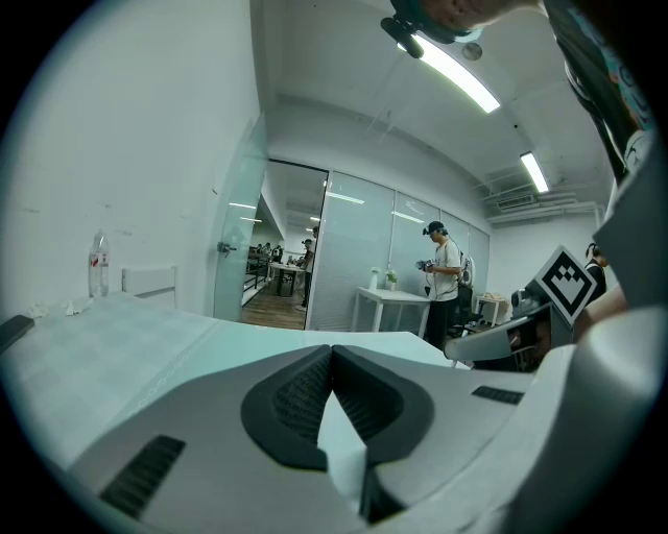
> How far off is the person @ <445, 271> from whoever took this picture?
155.9 cm, roughly.
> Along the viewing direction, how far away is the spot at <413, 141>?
I'd estimate 231.9 cm.
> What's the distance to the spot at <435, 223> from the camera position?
About 174.7 cm.
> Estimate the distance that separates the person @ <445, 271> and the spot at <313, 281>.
Just about 160.5 cm.
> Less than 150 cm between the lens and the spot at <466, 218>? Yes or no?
no
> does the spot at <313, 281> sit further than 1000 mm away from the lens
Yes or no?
yes
